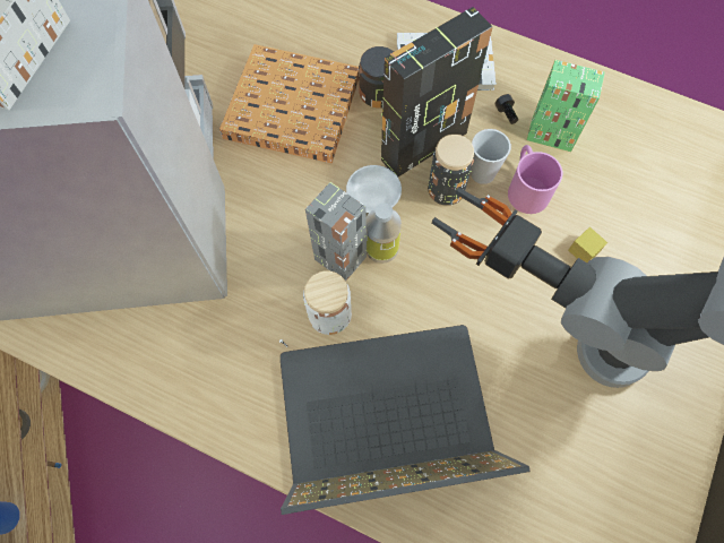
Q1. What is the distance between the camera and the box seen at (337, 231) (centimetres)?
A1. 102.4 cm

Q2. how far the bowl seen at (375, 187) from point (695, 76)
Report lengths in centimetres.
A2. 183.5 cm

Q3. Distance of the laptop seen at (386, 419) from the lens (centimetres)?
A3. 110.3 cm

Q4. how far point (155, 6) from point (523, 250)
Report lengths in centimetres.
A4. 64.6 cm

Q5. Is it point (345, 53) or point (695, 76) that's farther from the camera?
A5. point (695, 76)

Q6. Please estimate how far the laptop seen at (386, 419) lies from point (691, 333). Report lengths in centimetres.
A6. 49.9 cm

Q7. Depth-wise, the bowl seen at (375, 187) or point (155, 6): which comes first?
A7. point (155, 6)

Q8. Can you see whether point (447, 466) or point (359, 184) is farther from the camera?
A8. point (359, 184)

